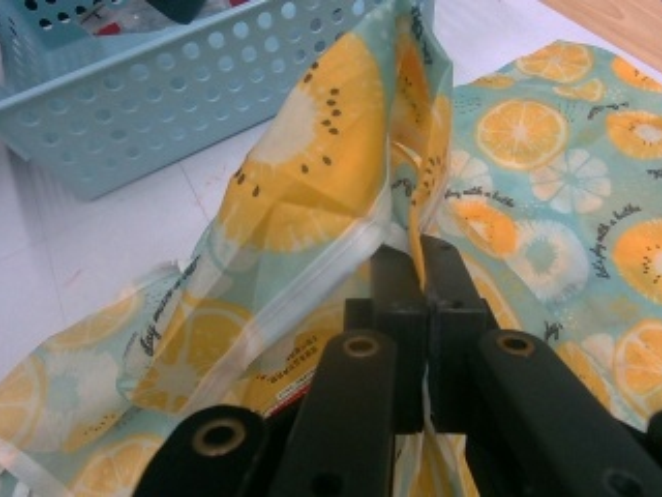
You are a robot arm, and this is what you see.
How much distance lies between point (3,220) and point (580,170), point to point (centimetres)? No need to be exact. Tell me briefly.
Around 36 centimetres.

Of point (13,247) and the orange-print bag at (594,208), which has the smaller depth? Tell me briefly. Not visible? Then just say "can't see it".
The nearer one is the orange-print bag at (594,208).

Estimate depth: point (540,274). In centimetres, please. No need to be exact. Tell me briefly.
22 centimetres, roughly.

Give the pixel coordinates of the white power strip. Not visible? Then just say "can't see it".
can't see it

